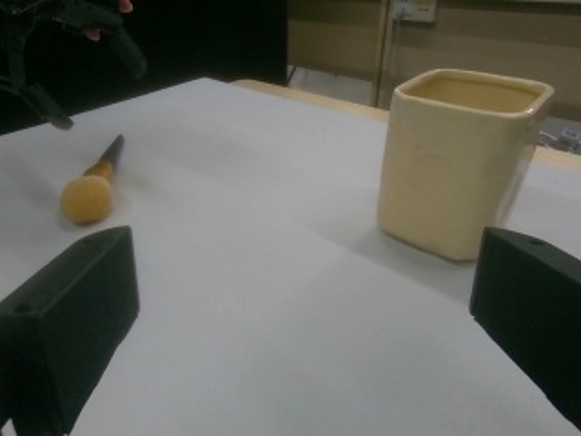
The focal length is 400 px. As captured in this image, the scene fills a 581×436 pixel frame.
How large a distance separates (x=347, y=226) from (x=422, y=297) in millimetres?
88

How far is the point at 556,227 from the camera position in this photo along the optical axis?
326 millimetres

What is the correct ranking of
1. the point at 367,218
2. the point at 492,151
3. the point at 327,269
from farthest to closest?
the point at 367,218, the point at 327,269, the point at 492,151

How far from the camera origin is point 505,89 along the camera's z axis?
0.282 meters

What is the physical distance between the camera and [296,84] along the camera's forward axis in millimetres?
1395

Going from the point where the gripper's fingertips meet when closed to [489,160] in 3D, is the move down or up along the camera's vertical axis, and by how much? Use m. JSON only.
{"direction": "up", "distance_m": 0.040}

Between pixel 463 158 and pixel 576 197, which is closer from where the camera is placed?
pixel 463 158

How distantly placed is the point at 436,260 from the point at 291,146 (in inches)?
8.91

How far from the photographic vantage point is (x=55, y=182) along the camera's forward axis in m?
0.392

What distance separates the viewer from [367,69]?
1321 millimetres

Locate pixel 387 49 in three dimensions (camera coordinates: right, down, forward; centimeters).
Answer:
(31.5, -54.9, 130.5)

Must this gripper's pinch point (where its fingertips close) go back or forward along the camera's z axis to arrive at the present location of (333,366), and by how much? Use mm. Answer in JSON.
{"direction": "forward", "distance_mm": 107}

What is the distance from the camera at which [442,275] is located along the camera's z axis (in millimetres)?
280

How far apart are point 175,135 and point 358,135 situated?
0.226 m

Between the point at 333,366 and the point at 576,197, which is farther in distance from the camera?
the point at 576,197

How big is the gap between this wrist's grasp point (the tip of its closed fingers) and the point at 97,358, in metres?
0.059

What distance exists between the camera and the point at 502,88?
284 mm

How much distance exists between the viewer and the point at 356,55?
51.84 inches

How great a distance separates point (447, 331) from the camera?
240 mm

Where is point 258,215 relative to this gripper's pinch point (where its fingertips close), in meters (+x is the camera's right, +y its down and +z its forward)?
(-0.030, -0.009, 0.229)

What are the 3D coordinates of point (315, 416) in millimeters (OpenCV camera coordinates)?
(12, 99, 196)

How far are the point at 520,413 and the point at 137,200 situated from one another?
0.324 metres

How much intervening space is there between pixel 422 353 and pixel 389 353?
18 mm

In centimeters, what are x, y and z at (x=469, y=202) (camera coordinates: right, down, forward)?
(11.4, -1.0, 25.9)

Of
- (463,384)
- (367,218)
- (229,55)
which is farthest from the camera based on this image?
(229,55)

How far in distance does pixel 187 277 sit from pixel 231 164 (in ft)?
0.572

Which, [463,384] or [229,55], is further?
[229,55]
